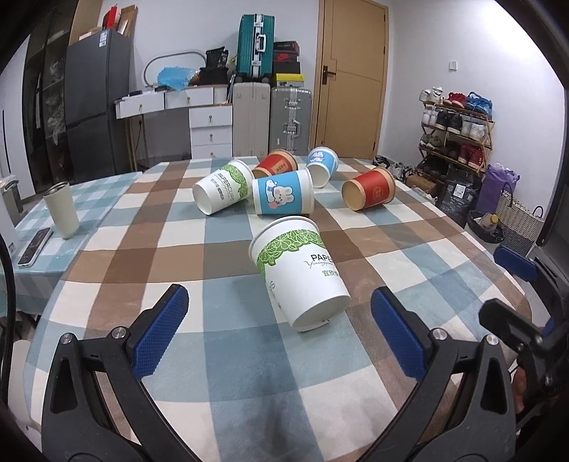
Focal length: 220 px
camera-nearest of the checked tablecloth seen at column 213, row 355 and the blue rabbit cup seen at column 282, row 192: The checked tablecloth
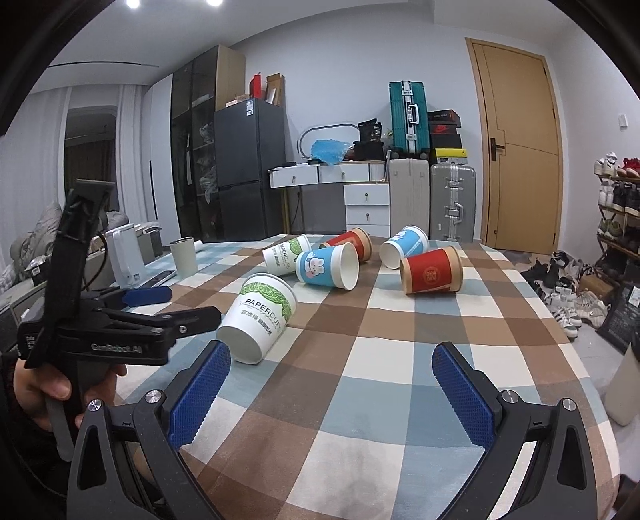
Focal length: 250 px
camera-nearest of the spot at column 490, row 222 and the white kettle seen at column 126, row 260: The white kettle seen at column 126, row 260
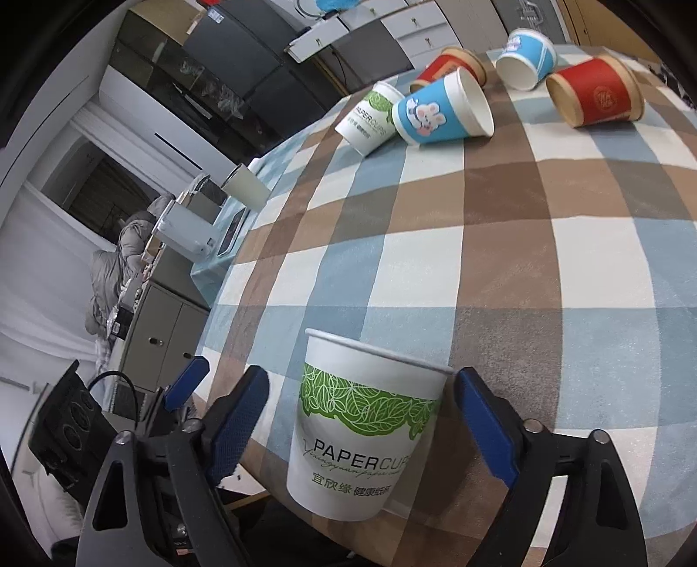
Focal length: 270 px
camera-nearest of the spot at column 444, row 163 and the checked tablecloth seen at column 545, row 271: The checked tablecloth seen at column 545, row 271
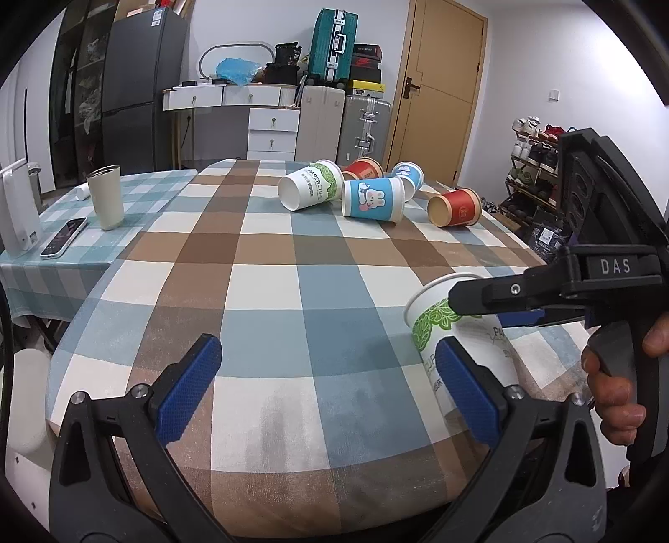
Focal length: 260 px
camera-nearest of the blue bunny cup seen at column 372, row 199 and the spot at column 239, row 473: The spot at column 239, row 473
